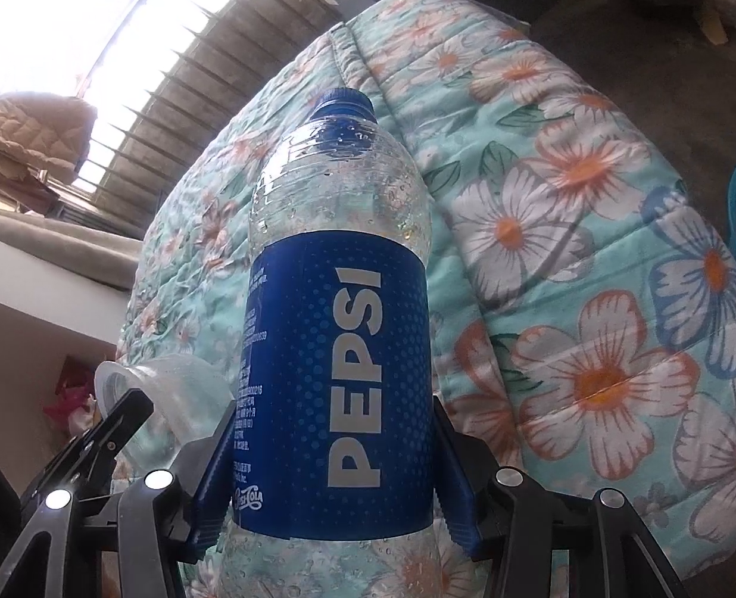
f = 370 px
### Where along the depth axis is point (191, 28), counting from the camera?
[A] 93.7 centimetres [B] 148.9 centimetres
[B]

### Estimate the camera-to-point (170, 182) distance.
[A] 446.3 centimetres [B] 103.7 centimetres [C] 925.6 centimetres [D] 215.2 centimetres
[D]

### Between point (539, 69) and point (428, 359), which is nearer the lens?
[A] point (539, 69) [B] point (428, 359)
[B]

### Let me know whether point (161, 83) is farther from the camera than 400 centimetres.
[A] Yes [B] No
[B]

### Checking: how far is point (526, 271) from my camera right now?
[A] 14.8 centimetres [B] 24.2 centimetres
[A]

